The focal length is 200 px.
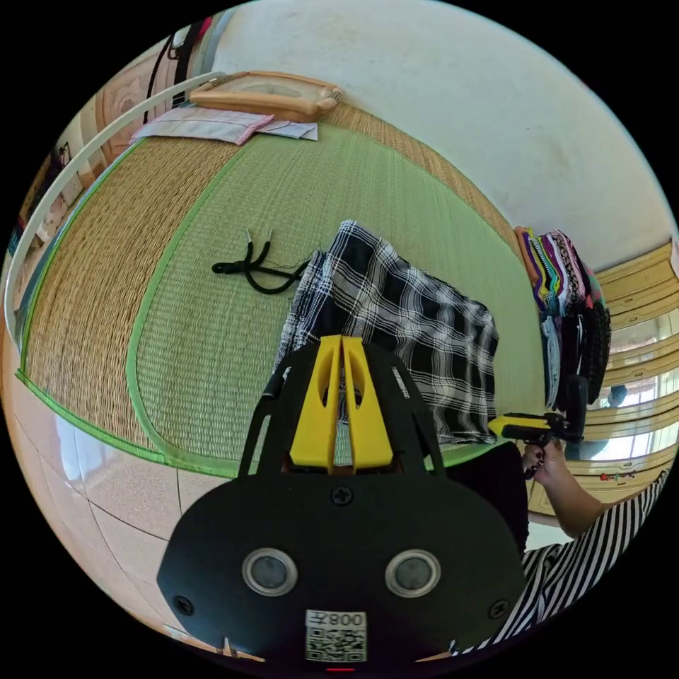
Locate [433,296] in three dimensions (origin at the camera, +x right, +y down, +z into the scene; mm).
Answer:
(157, -88, 319)

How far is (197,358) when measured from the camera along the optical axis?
0.19 metres

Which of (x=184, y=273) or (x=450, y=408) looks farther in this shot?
(x=450, y=408)

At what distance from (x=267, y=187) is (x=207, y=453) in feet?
1.32

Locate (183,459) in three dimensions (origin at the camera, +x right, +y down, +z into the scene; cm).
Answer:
(-18.0, 12.7, 16.0)

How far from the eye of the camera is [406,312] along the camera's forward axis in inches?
11.63

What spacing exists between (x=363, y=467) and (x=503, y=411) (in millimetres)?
591

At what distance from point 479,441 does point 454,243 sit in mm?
475

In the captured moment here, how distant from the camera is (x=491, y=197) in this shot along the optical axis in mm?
711

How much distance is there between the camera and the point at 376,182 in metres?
0.36

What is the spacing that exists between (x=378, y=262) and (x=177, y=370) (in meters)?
0.29

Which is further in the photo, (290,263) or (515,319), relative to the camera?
(515,319)

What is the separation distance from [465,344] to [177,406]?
43.8 centimetres

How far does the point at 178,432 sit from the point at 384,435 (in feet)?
0.76

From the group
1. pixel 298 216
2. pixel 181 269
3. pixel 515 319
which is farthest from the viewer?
pixel 515 319

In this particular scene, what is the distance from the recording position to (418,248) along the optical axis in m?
0.37

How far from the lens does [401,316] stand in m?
0.29

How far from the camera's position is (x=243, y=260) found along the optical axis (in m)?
0.23

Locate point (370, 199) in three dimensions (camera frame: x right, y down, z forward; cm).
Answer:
(5.9, -30.5, 34.5)

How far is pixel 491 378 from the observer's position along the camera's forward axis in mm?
376

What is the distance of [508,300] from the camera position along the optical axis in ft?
1.80

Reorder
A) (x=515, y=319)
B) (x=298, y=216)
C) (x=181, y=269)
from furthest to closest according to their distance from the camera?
(x=515, y=319), (x=298, y=216), (x=181, y=269)

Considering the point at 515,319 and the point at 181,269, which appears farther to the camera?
the point at 515,319
